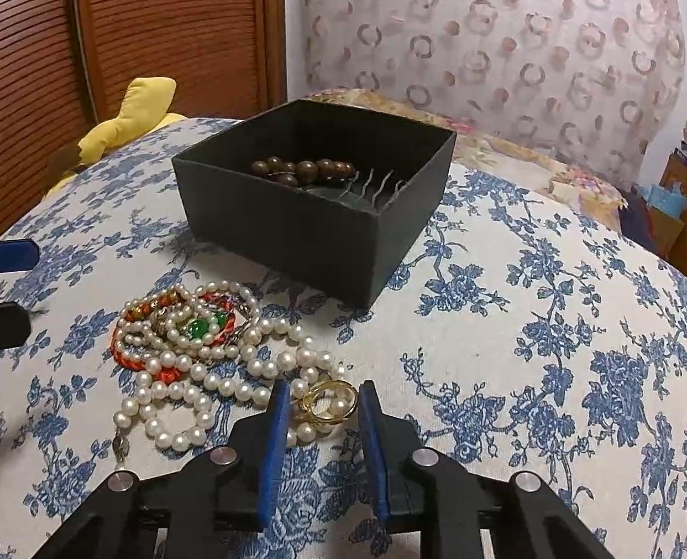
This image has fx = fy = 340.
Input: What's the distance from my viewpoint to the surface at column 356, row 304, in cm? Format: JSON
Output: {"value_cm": 16.4}
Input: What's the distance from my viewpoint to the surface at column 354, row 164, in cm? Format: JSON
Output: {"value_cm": 24.9}
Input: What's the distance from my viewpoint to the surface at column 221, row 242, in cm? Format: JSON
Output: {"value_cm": 19.5}
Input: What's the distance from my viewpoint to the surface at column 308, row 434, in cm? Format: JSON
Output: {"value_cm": 11.8}
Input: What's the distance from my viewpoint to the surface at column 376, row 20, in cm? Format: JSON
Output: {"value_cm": 160.0}
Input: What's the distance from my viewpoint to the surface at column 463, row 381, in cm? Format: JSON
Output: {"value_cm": 14.0}
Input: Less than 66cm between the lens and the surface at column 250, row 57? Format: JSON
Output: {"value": false}
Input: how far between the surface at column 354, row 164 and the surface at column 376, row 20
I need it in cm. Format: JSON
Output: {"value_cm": 200.4}
